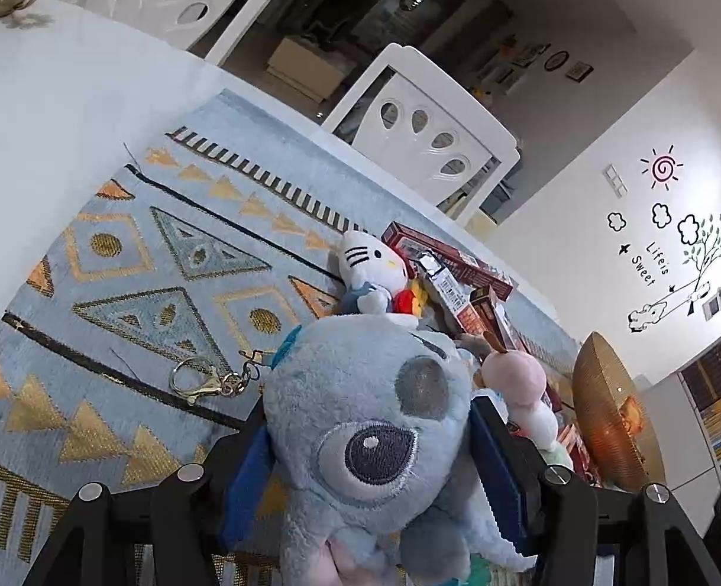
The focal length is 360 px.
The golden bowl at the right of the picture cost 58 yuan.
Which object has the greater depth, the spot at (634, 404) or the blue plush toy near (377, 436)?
The spot at (634, 404).

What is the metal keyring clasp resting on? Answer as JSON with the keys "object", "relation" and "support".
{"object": "metal keyring clasp", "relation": "on", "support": "patterned table runner"}

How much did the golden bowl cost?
The golden bowl cost 58 yuan.

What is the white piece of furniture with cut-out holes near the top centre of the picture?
A white chair

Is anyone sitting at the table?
No, nobody is.

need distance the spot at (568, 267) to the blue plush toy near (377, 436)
Roughly 259.8 cm.

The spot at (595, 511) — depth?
Roughly 5.4 cm.

